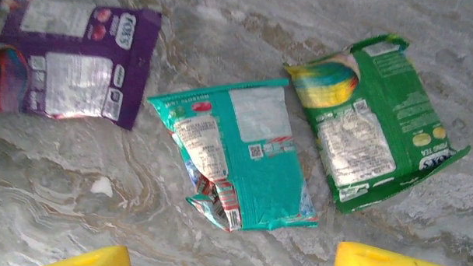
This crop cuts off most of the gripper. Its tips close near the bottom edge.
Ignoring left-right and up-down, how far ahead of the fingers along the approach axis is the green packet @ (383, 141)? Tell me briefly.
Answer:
It's 7.4 inches.
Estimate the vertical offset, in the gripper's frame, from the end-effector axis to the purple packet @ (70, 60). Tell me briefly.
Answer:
That's 0.8 inches up, gripper frame.
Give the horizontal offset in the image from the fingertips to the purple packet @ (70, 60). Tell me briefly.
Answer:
Close to 6.0 inches left.
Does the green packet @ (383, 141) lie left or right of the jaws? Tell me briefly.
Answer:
Right, I think.
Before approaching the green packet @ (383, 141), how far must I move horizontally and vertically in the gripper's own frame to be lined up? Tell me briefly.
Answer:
The gripper should go 5.7 inches right and 1.9 inches down.
